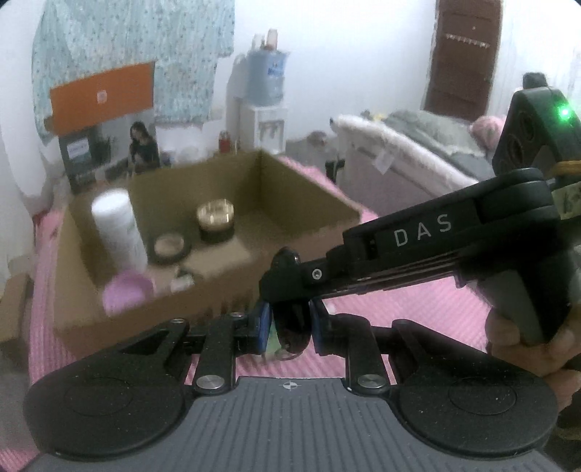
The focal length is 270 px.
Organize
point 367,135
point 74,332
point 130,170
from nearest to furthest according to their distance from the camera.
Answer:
point 74,332 → point 367,135 → point 130,170

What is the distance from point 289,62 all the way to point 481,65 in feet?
6.409

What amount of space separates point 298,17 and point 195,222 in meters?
1.903

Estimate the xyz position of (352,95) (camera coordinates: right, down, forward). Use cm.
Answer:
(53.3, -126.9, 212.0)

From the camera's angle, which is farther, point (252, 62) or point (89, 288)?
point (252, 62)

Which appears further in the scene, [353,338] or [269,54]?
[269,54]

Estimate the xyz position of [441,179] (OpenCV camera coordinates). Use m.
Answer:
(0.350, -0.141, 0.563)

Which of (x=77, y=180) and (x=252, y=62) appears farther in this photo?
(x=252, y=62)

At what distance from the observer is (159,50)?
3.961ft

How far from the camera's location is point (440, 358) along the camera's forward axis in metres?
0.066

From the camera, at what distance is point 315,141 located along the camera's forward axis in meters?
2.119

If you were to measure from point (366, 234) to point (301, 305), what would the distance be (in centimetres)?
5.6

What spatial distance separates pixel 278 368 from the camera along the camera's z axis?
9.83 inches

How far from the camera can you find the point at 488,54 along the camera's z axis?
1.652 metres

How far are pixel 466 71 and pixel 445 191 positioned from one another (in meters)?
2.572

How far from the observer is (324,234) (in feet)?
0.835

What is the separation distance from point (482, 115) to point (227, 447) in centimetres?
305.6

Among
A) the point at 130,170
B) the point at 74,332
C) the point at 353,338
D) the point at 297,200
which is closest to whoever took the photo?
the point at 353,338

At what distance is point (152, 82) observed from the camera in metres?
0.850

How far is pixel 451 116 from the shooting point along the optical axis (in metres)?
2.351

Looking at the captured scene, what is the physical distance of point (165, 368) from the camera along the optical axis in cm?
6.5

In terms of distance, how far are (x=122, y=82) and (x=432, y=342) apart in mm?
1173

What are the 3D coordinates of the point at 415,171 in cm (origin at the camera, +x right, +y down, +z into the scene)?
(31.2, -17.2, 62.5)
